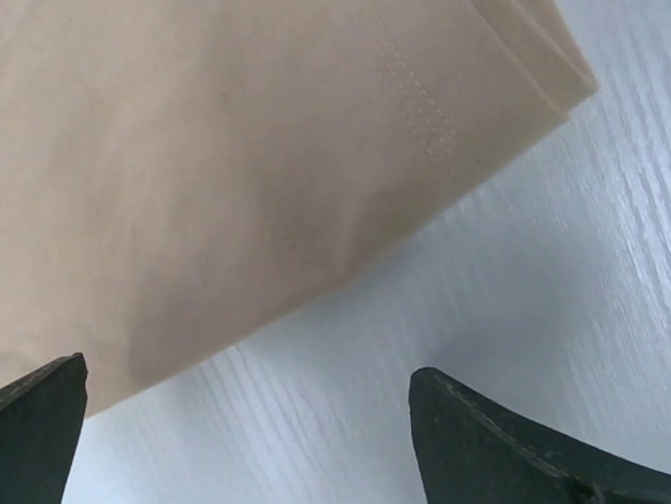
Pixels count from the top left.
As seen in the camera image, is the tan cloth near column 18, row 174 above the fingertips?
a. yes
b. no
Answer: a
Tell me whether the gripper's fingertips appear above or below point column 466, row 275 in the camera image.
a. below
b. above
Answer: a
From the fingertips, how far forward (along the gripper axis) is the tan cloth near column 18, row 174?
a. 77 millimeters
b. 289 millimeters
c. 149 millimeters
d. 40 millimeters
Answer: a
